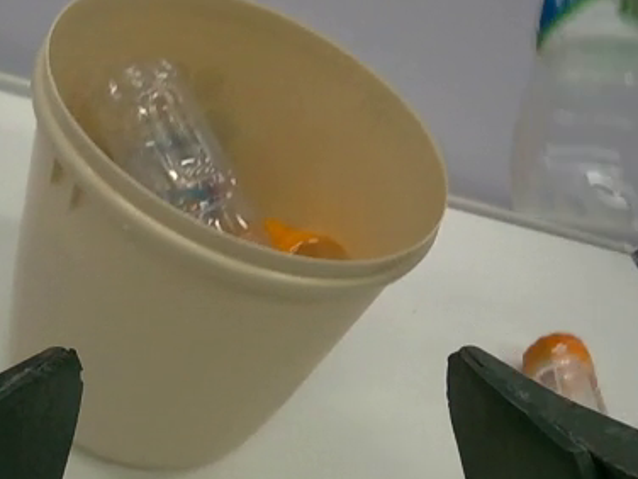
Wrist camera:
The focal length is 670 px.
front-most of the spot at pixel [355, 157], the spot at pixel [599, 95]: The spot at pixel [599, 95].
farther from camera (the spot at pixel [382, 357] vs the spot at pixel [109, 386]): The spot at pixel [382, 357].
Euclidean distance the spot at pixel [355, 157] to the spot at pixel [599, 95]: 0.218 meters.
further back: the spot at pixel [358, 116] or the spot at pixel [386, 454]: The spot at pixel [386, 454].
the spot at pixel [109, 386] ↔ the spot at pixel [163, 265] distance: 0.114 meters.
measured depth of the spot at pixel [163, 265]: 0.296 meters.
